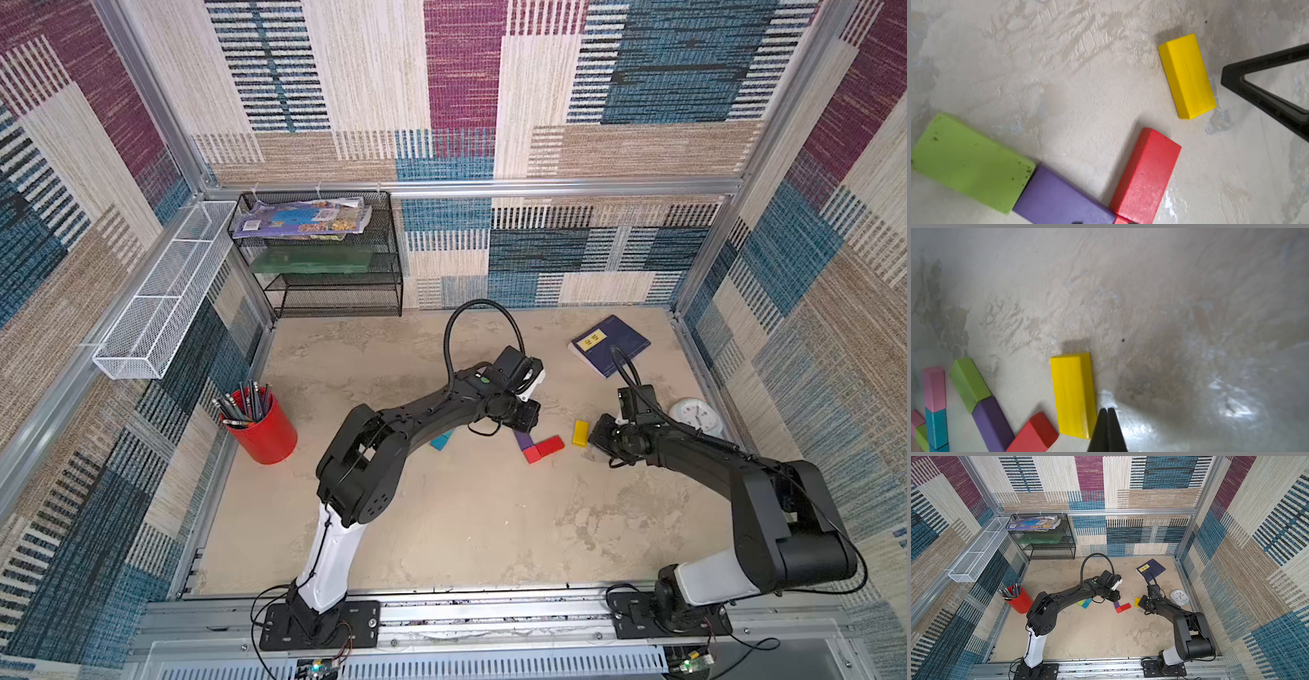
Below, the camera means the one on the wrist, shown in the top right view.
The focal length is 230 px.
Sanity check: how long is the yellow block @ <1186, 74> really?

Roughly 6.2 cm.

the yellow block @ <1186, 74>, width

Roughly 3.4 cm.

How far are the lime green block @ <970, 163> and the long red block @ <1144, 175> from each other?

Roughly 11.1 cm.

